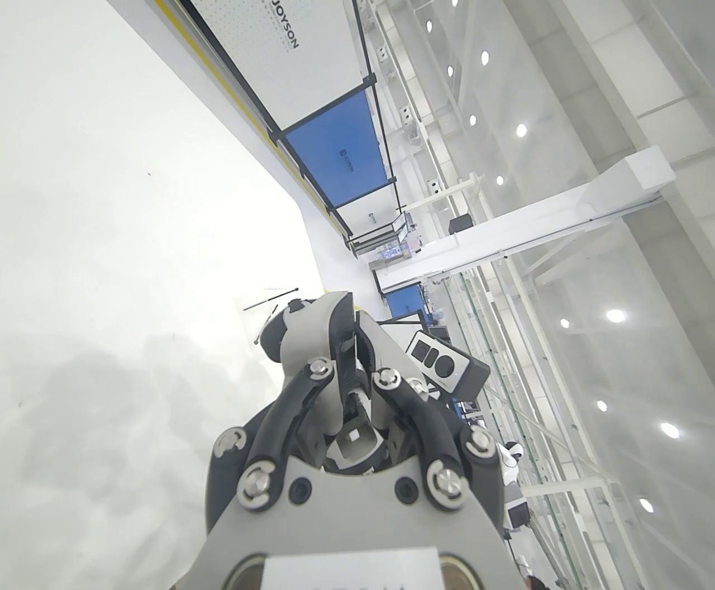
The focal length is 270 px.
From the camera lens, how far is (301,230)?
642mm

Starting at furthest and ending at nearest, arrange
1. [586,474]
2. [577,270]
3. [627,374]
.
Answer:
[586,474] → [577,270] → [627,374]

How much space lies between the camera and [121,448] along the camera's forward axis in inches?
6.75

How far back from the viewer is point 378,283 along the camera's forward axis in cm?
427.7

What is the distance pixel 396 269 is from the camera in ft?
12.695

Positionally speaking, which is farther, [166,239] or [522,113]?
[522,113]

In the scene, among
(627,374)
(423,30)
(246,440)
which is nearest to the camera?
(246,440)

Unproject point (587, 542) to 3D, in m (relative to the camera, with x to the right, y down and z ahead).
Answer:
(3.607, 3.551, 3.580)

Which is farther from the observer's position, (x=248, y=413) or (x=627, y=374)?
(x=627, y=374)

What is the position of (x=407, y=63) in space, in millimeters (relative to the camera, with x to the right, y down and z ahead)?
(927, -4165, 4178)

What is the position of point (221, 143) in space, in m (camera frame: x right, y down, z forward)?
(-0.215, -0.275, 0.412)

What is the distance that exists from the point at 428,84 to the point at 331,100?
3348 millimetres

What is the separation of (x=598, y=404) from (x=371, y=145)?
433.0cm

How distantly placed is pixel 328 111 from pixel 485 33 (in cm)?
283.0

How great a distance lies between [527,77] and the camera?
2754mm

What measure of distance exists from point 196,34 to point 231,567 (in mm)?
2463

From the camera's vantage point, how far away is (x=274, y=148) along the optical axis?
7.228 ft

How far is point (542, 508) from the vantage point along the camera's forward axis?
4.137 m

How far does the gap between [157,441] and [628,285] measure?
12.732ft

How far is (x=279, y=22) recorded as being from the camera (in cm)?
144.0

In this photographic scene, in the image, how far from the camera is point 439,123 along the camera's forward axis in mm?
4207

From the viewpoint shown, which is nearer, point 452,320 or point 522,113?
point 522,113

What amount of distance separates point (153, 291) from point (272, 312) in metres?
0.191
